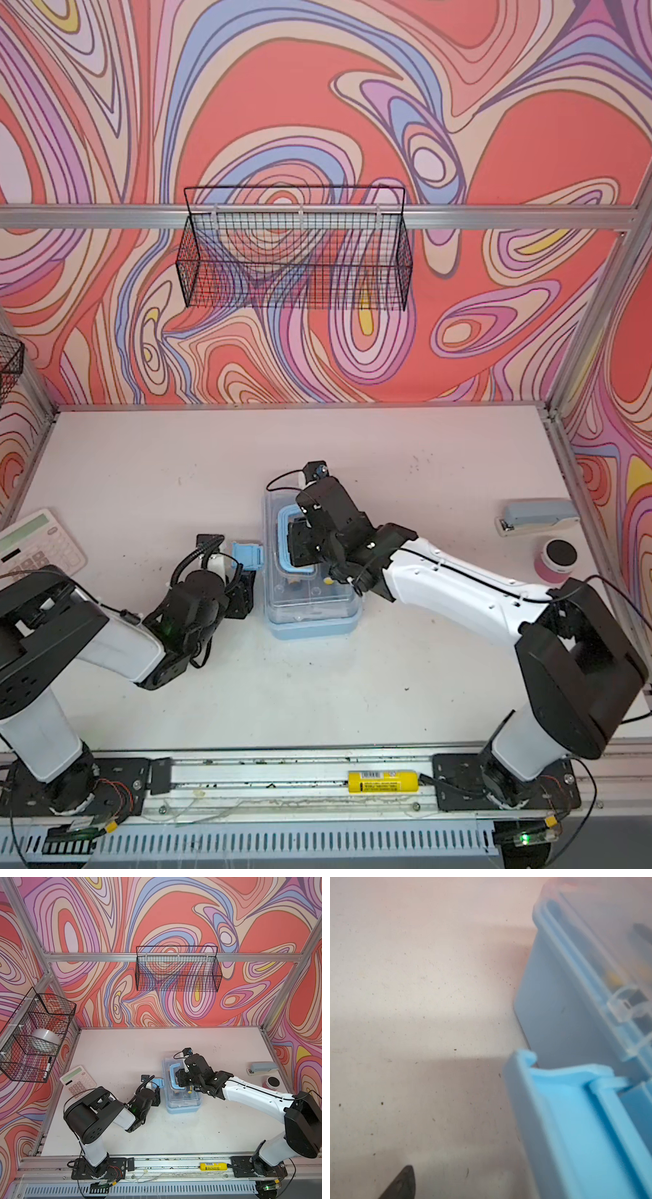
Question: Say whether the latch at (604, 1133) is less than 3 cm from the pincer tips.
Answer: nope

